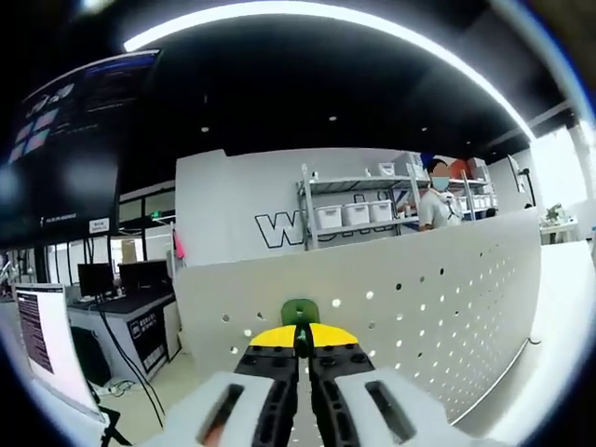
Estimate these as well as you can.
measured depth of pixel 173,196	2.91 m
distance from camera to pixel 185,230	2.32 m
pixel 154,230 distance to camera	2.85 m
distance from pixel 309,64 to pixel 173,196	2.93 m
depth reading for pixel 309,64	1.46 m
